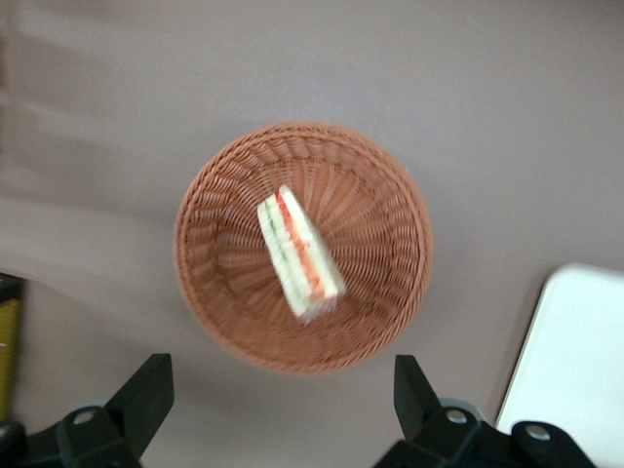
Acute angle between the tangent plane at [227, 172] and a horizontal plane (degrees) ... 62
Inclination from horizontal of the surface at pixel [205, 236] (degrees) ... 59
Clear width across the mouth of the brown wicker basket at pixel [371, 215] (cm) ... 27.4
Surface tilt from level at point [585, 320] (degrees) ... 1
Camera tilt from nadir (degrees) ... 10
